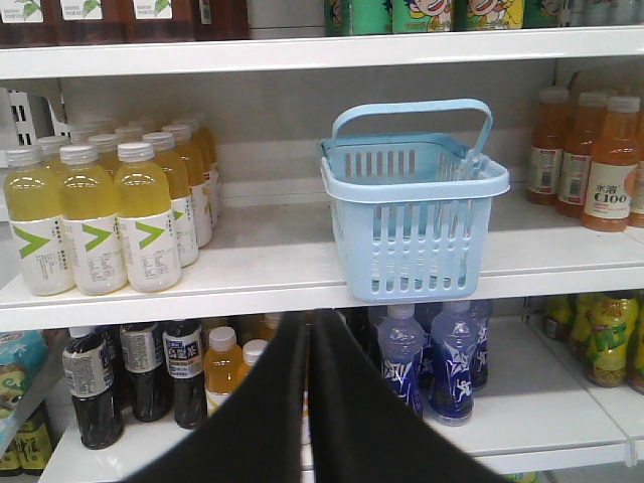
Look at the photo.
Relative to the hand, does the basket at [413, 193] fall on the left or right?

right

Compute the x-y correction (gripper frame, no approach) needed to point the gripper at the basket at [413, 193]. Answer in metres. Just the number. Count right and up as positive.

(0.113, -0.089)

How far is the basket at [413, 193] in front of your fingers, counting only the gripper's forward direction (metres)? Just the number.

0.381

